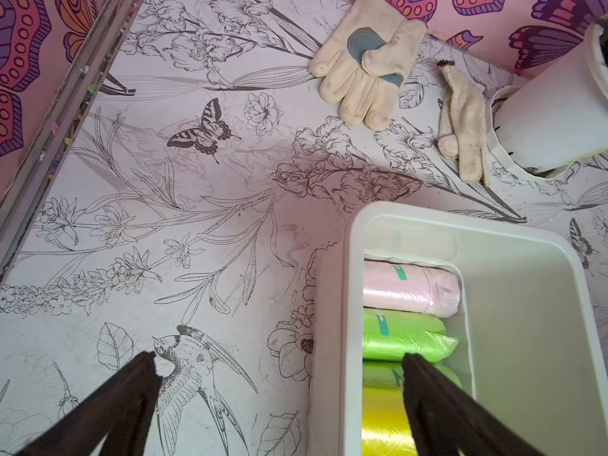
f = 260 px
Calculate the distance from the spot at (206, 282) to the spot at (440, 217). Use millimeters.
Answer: The spot at (206, 282) and the spot at (440, 217) sit about 239 millimeters from each other.
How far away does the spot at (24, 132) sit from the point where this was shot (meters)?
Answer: From the lens, the spot at (24, 132) is about 0.282 meters away.
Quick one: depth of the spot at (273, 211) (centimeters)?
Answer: The spot at (273, 211) lies at roughly 32.2 centimeters from the camera.
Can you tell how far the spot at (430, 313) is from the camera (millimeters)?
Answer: The spot at (430, 313) appears at a camera distance of 312 millimeters.
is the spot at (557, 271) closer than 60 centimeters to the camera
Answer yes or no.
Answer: yes
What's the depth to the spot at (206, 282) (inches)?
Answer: The spot at (206, 282) sits 11.1 inches from the camera.
